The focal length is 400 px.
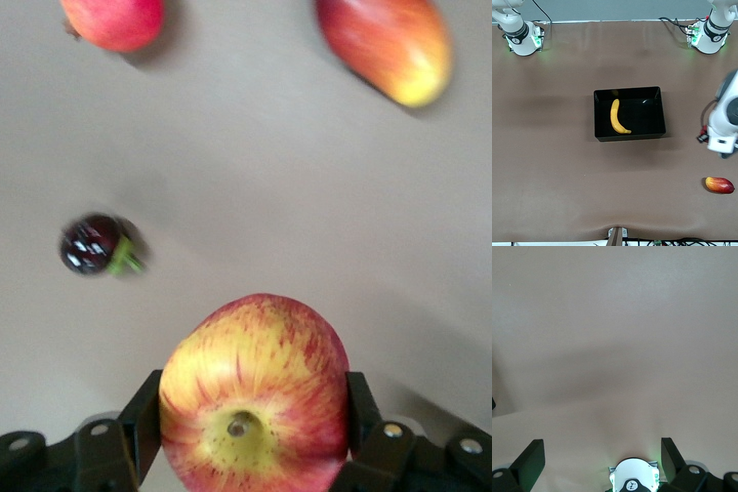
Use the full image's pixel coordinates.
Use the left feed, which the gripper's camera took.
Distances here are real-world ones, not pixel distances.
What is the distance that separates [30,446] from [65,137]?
1.232 feet

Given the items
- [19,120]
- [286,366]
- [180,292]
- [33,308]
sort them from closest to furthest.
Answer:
[286,366] → [180,292] → [19,120] → [33,308]

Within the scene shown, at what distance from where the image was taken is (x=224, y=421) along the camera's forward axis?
126 millimetres

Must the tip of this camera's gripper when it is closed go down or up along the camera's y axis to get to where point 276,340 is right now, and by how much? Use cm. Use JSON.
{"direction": "up", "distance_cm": 3.4}

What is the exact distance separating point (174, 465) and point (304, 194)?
0.256 m

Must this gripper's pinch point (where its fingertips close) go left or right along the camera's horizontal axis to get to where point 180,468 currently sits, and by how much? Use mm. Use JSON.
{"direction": "left", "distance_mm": 26}

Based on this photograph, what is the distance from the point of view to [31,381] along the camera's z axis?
0.498m

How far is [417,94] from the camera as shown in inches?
10.74

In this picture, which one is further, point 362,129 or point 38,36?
point 38,36

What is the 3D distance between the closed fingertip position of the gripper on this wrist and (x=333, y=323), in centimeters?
20.9

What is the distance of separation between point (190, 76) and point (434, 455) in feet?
1.149

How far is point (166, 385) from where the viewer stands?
13.3 cm

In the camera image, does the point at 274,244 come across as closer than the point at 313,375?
No

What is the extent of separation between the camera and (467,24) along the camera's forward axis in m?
0.283

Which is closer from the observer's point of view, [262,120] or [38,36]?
[262,120]

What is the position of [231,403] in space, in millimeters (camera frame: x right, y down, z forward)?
(-4, 48, 122)

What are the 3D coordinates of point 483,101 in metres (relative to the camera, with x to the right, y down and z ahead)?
(0.181, -0.111, 0.288)

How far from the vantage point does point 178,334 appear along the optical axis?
16.36 inches

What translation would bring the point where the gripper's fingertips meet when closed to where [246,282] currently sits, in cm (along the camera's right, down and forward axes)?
(-0.4, -2.9, 21.6)

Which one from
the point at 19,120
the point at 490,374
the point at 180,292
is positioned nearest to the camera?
the point at 490,374

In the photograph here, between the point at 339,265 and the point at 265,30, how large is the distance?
0.689ft

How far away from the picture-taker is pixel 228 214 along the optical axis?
375 mm

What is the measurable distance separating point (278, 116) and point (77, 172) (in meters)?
0.219

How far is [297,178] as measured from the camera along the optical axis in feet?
1.137

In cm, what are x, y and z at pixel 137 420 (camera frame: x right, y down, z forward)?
(-3.3, 5.3, 12.4)

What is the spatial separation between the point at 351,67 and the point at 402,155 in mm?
81

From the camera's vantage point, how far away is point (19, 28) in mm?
417
